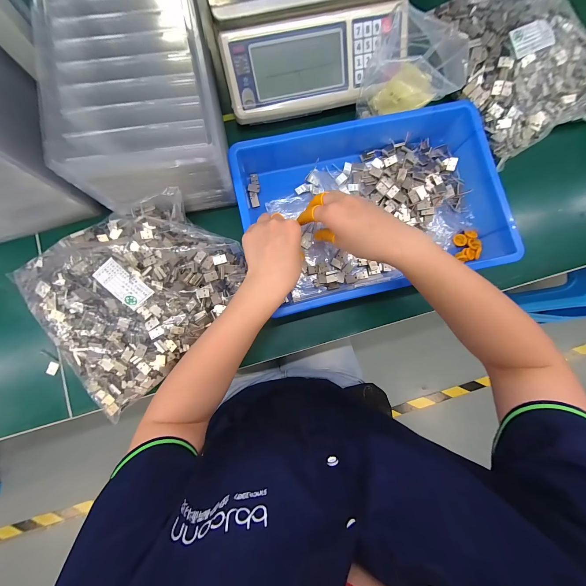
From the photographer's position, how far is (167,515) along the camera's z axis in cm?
18.5

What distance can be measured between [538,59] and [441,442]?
1.183 metres

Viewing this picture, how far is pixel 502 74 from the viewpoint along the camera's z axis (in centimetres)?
37.3

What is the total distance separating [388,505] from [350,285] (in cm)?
25.5

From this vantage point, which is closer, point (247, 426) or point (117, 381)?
point (247, 426)

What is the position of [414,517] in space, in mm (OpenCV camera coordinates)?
(86, 159, 176)

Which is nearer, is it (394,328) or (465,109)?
(465,109)

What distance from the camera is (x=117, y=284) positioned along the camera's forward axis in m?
0.300

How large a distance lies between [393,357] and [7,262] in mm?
1267

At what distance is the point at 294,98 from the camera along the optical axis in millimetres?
373

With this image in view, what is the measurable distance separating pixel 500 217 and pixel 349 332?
10.64 inches

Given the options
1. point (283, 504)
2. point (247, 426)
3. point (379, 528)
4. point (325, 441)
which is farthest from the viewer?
point (247, 426)

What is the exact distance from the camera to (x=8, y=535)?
3.380 ft

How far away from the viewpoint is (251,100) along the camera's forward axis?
37.2 centimetres

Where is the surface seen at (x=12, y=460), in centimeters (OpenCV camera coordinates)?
(-119.9, 71.5, 105.7)

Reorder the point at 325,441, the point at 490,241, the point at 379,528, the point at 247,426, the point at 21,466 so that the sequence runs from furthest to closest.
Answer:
the point at 21,466, the point at 490,241, the point at 247,426, the point at 325,441, the point at 379,528

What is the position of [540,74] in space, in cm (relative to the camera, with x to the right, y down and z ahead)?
(38.2, -33.6, 38.2)

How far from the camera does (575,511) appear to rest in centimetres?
17.3

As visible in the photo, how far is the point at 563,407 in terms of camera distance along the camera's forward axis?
22.6 cm

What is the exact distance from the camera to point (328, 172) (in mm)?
389

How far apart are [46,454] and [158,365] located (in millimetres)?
1416

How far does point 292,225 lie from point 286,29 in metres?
0.294

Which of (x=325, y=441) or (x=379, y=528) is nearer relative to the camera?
(x=379, y=528)
